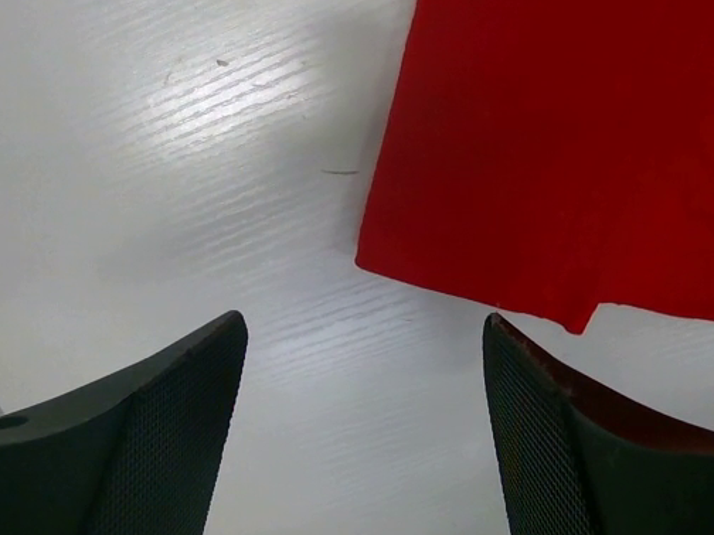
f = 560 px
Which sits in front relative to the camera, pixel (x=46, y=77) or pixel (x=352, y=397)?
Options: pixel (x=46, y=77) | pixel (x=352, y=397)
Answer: pixel (x=46, y=77)
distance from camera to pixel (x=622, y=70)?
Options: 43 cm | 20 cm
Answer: 20 cm
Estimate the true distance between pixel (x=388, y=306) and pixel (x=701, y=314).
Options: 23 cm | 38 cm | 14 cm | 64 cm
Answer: 14 cm
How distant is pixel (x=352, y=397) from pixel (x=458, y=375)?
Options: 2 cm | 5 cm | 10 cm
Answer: 5 cm
